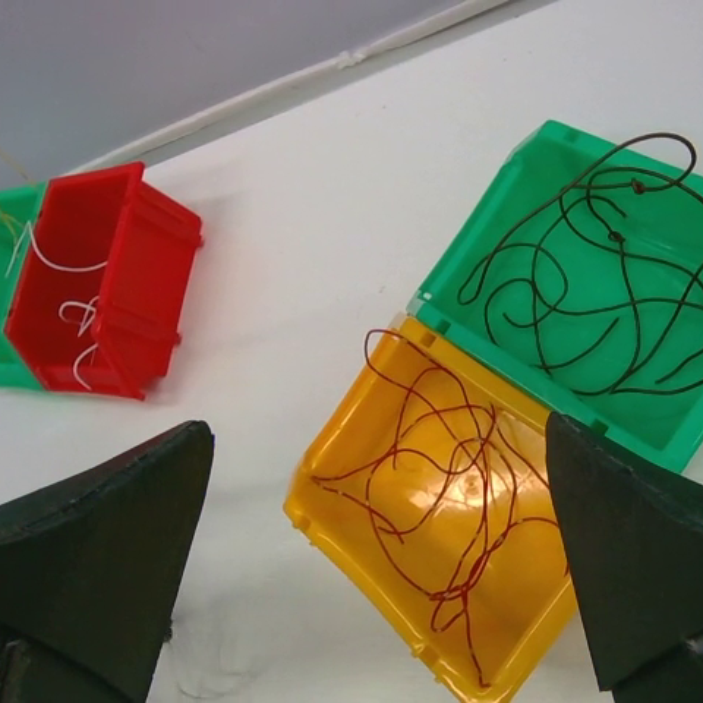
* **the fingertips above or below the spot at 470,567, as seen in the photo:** above
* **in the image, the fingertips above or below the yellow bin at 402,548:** above
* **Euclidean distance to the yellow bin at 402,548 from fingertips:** 0.191 meters
